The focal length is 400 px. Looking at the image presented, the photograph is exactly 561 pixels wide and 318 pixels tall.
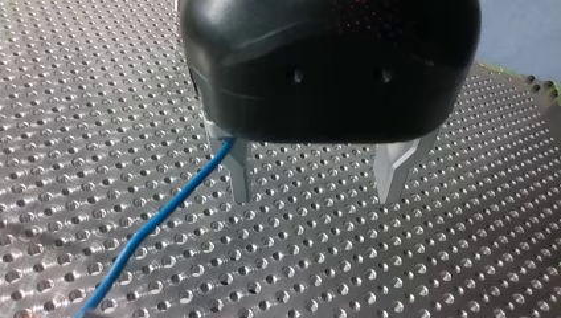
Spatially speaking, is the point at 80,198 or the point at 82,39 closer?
the point at 80,198

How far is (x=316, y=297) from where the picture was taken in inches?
10.99

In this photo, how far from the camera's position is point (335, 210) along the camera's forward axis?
34.2 cm

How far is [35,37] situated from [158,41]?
127mm

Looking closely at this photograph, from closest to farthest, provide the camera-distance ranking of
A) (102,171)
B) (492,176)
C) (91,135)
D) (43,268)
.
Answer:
1. (43,268)
2. (102,171)
3. (91,135)
4. (492,176)

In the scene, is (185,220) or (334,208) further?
(334,208)

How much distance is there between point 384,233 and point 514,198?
6.55 inches

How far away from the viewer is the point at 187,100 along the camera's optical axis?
412 mm

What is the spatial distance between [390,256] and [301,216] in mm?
78

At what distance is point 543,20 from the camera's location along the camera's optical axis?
0.867 meters

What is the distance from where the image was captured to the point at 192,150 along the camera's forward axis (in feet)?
1.176

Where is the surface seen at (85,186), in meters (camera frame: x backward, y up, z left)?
(-0.307, -0.011, 0.152)

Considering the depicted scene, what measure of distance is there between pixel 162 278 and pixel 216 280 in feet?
0.115

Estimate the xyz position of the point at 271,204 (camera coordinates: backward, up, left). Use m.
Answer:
(-0.332, -0.027, 0.011)

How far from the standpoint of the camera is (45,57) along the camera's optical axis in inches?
16.03

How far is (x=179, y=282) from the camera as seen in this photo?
0.265 m

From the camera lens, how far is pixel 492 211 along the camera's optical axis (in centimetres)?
38.4

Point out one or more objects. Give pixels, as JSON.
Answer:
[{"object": "blue cable", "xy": [159, 215]}]
